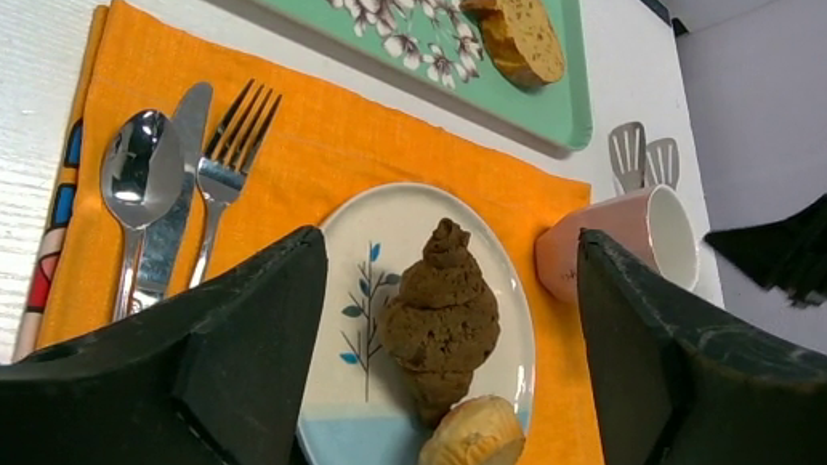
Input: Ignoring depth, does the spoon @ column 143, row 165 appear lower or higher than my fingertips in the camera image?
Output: The spoon @ column 143, row 165 is higher in the camera image.
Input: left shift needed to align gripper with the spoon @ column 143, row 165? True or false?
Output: True.
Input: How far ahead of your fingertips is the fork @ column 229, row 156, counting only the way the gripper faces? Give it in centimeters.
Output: I'd say 13.4 centimeters.
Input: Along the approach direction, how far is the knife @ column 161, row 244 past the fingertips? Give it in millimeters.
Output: 77 millimeters from the fingertips.
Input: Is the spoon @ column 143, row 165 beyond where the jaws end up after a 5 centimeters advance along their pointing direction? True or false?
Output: True.
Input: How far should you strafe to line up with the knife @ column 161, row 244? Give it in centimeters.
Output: About 14.2 centimeters left, I think.
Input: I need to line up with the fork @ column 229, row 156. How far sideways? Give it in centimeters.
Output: Approximately 12.4 centimeters left.
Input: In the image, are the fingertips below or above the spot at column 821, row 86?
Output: The fingertips appear below the spot at column 821, row 86 in the image.
